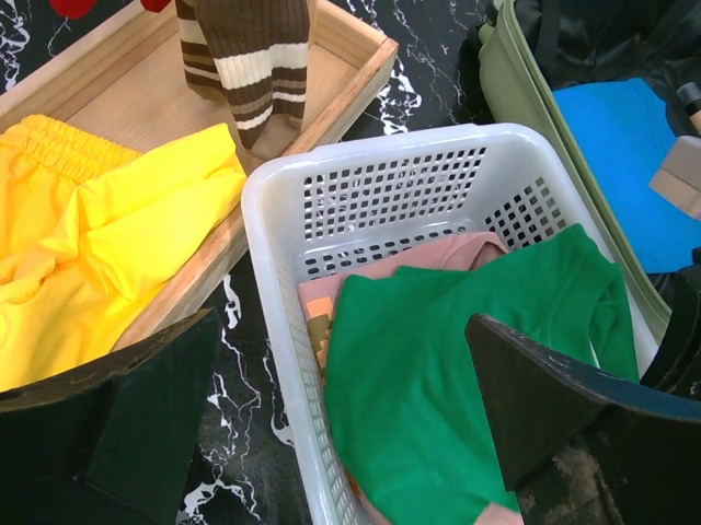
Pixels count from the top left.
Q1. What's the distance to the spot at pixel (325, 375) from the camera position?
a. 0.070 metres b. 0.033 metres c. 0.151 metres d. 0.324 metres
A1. d. 0.324 metres

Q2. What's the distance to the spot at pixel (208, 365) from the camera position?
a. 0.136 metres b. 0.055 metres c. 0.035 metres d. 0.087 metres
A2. a. 0.136 metres

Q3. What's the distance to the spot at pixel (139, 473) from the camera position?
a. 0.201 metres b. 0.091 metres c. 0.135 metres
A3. b. 0.091 metres

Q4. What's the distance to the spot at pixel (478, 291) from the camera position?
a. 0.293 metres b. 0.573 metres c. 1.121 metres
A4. a. 0.293 metres

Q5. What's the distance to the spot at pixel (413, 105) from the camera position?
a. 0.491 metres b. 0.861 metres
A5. a. 0.491 metres

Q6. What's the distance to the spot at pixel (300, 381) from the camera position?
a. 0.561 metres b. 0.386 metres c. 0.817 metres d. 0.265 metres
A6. d. 0.265 metres

